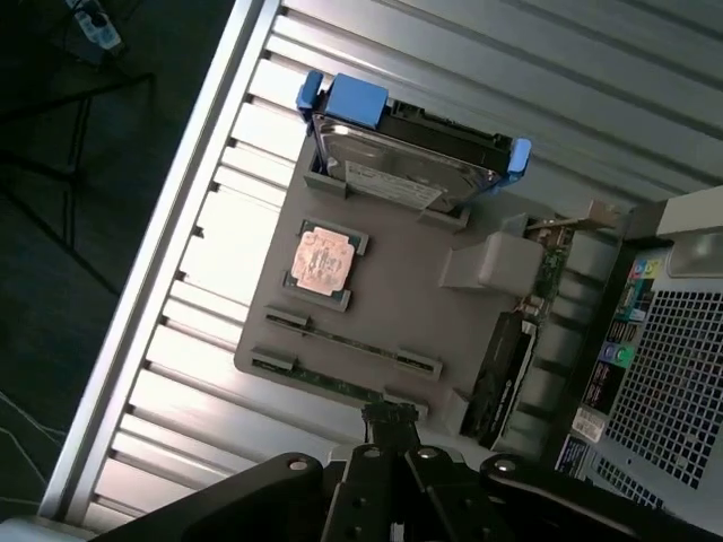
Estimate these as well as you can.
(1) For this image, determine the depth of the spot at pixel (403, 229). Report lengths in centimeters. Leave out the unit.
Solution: 36.4
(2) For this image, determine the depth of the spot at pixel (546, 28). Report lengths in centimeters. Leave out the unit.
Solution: 37.6
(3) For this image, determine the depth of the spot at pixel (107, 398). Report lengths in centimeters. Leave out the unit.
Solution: 37.1
